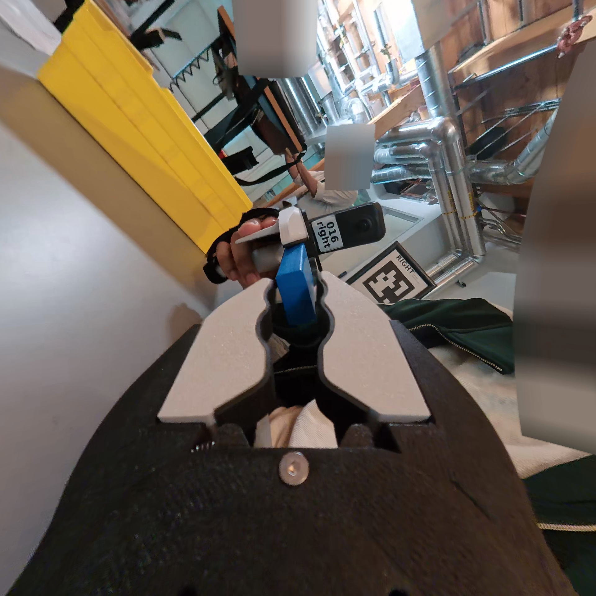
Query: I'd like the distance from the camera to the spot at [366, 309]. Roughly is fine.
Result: Somewhere near 10 cm.
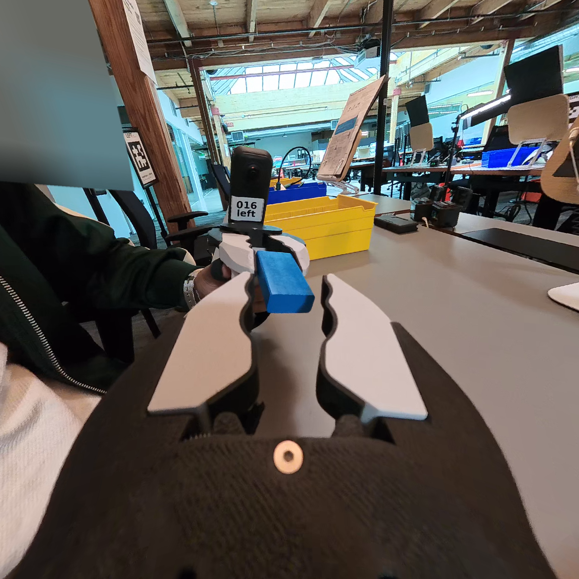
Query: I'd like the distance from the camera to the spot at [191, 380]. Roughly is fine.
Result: Somewhere near 7 cm.
